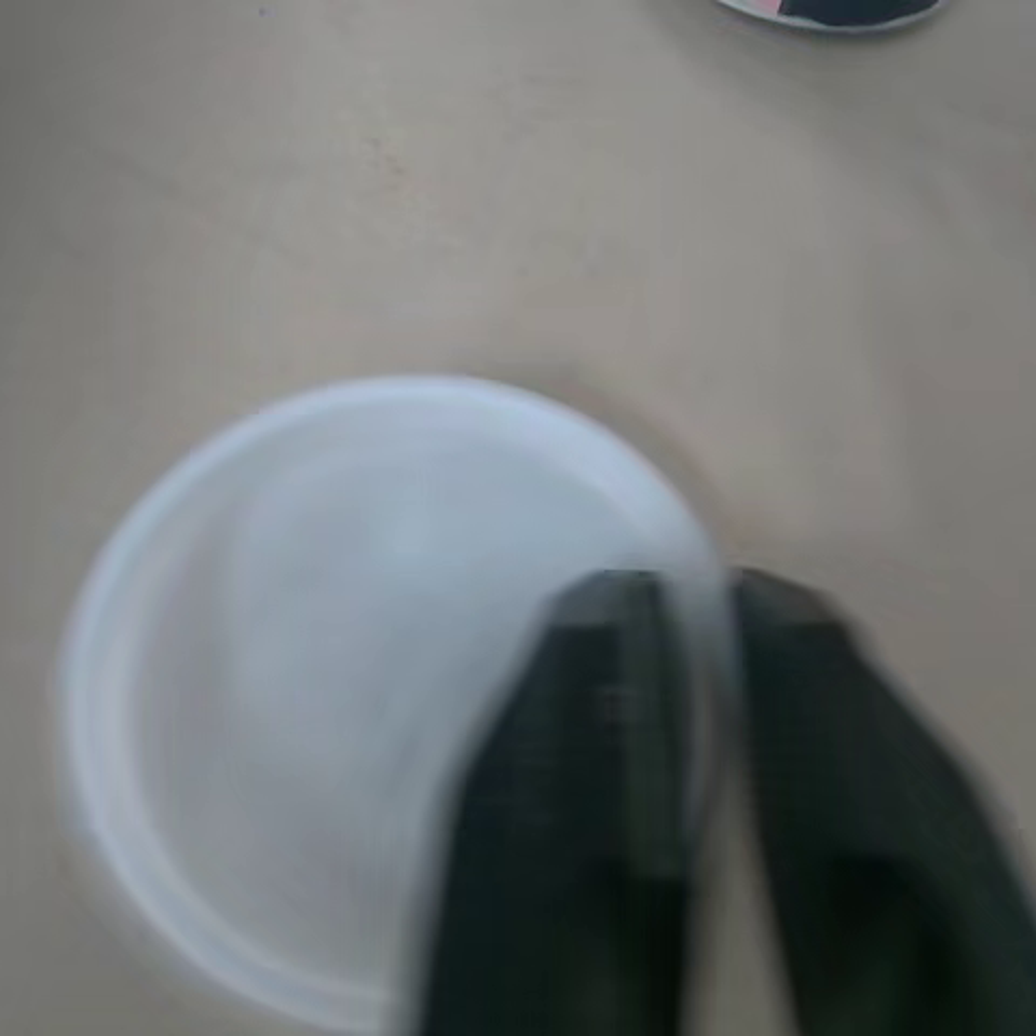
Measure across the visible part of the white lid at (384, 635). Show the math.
True size ≈ 7.0 cm
Opposite edges: (137, 907), (584, 418)
Size in pixels = √((584 − 137)² + (907 − 418)²) = 663 px
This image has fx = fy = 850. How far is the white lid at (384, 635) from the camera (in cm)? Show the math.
Depth = focal length × true size / size in pixels = 850 × 7.0 / 663 = 9.0 cm
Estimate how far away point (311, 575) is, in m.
0.097
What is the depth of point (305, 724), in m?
0.092
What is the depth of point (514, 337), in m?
0.119
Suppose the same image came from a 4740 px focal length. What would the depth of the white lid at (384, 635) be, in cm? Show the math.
Depth = focal length × true size / size in pixels = 4740 × 7.0 / 663 = 50.0 cm
